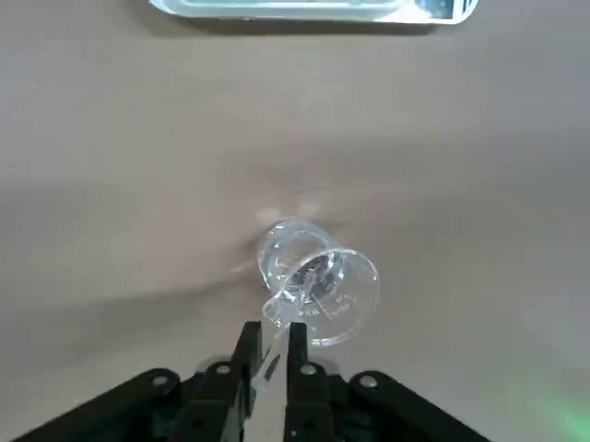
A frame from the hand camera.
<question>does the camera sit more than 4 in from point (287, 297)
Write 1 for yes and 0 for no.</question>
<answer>1</answer>
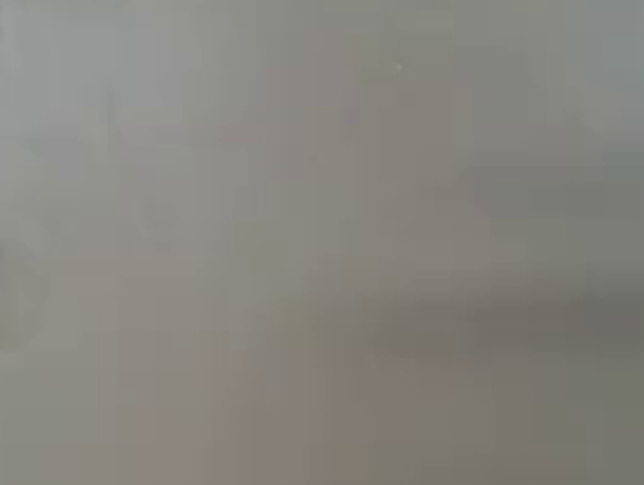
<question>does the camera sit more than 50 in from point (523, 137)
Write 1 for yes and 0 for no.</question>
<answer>0</answer>
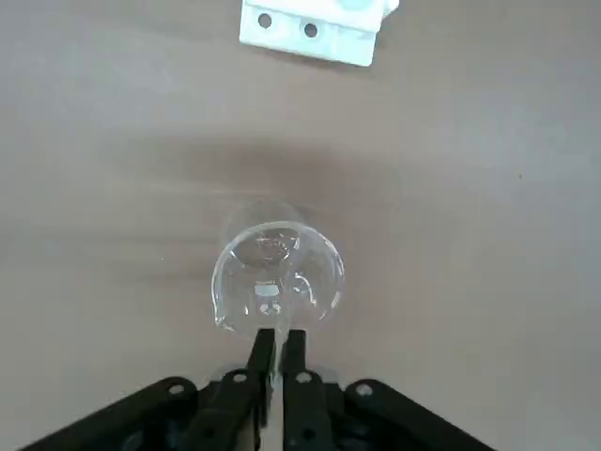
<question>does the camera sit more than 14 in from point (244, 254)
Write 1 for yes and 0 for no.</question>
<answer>0</answer>
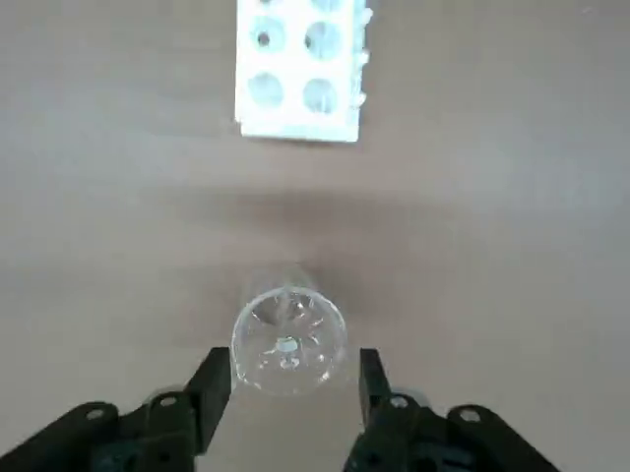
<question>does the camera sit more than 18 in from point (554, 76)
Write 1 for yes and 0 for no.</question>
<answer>0</answer>
